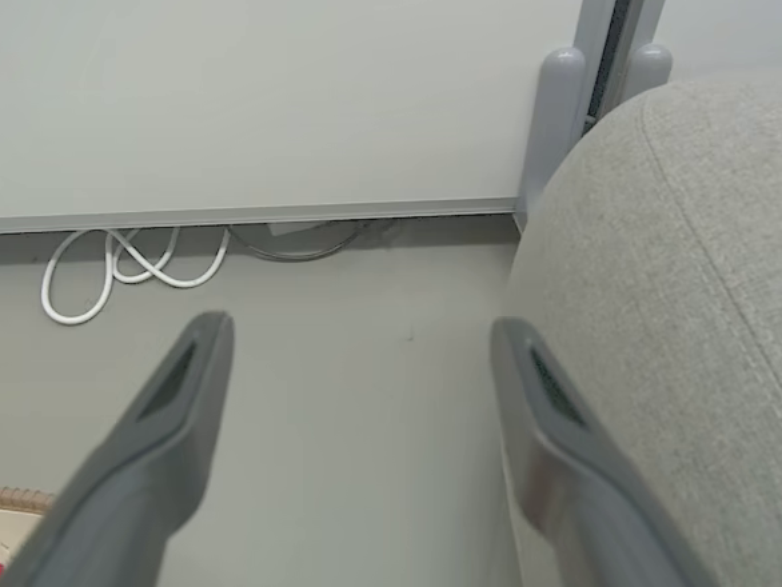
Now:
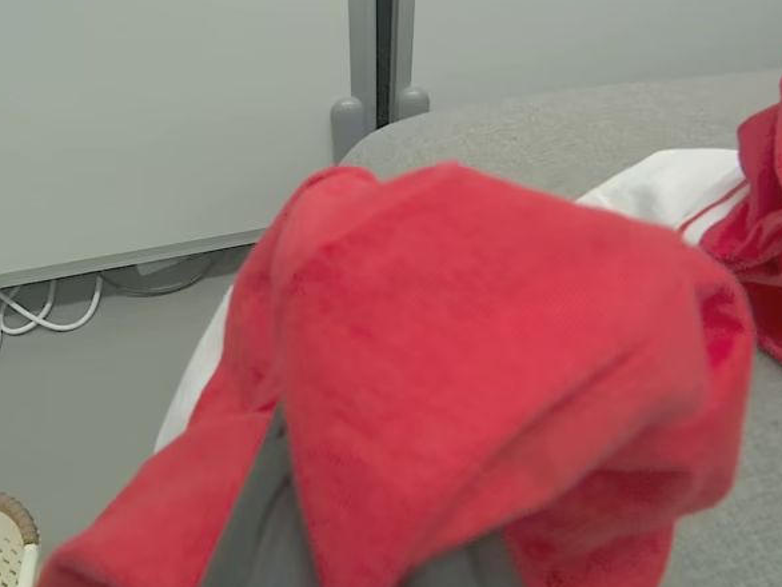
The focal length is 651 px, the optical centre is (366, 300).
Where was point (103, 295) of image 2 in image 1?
[228, 252]
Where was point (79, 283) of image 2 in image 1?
[204, 235]
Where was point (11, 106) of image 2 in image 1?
[159, 12]
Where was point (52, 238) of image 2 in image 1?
[183, 179]
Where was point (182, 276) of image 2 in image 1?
[319, 244]
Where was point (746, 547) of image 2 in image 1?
out of view
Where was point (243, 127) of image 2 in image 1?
[428, 72]
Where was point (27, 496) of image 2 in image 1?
hidden
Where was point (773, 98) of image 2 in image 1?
out of view
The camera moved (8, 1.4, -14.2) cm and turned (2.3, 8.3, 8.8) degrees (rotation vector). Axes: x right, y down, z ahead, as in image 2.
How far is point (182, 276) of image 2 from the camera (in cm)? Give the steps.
Match in image 1: (319, 244)
Lens distortion: small
Corrected for the turn = (319, 244) rotated by (-2.3, -8.3, -8.8) degrees = (217, 285)
Shift in x = 217 - 182 = 35 px
Pixels from centre = 217 - 366 = -149 px
Depth = (focal length · move right - pixels from centre · move ahead) / shift = (651 · 8 - (-149) · (-14.2)) / 35 = (5208 - 2115.8) / 35 = 3092.2 / 35 = 88.3 cm
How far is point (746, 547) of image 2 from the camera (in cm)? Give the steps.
Match in image 1: out of view, so can't triangulate
Depth by eye ≈ 22.0 cm
